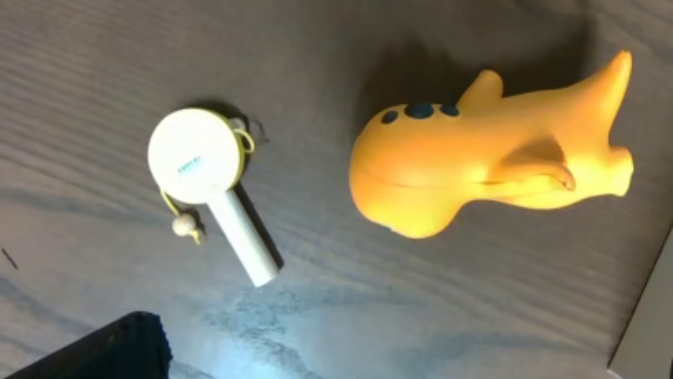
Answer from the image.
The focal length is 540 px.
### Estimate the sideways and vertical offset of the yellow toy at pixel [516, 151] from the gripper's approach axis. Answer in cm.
In the gripper frame, pointing the fingers straight at the yellow toy at pixel [516, 151] calls for a shift of 4.8cm to the right and 3.6cm down.

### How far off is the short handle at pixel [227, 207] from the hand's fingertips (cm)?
About 21.3cm straight-line.

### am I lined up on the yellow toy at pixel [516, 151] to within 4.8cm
no

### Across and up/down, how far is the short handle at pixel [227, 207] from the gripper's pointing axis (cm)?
Move the gripper 9.8cm to the left and 7.9cm down.

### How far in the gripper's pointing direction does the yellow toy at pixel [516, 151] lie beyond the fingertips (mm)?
About 152mm.

